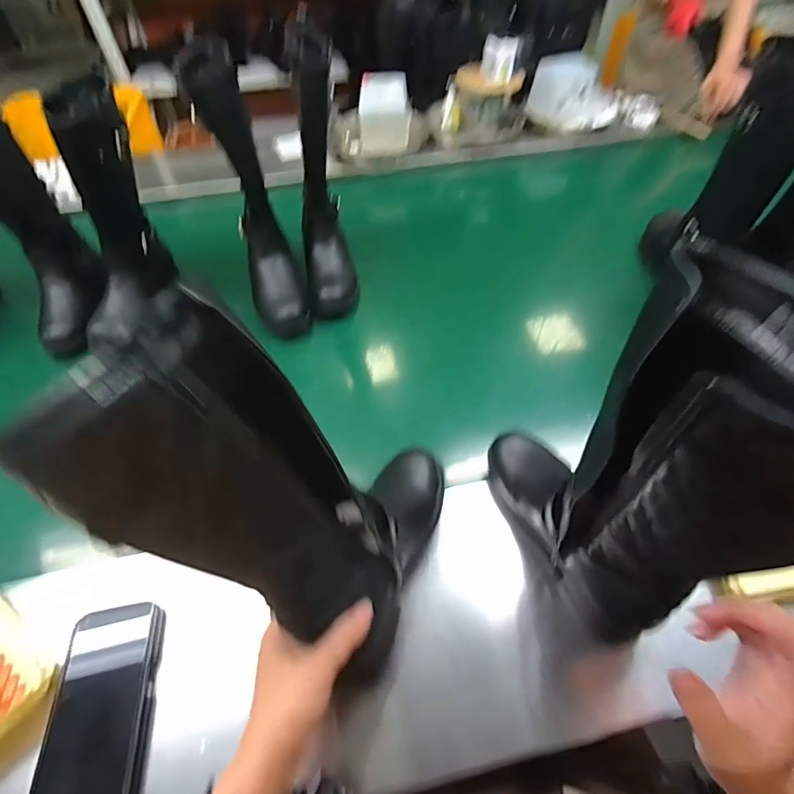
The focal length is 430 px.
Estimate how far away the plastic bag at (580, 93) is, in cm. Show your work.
Edge pixels: (524, 110), (659, 107)
True size ~ 34.7 cm
Apparent size = sqrt((659 - 524)**2 + (110 - 107)**2) = 135 px
Depth = focal length * true size / apparent size = 430 * 34.7 / 135 = 110.5 cm
